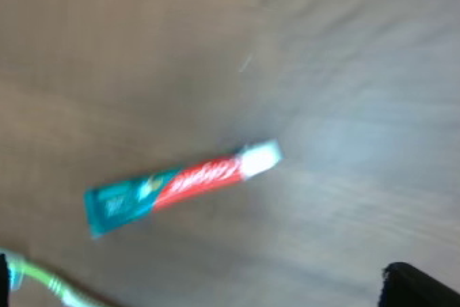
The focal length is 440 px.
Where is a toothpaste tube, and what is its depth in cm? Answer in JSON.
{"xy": [120, 201], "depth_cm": 33.7}
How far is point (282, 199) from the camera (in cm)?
33.5
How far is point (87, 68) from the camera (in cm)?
35.8
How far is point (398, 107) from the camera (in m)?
0.332
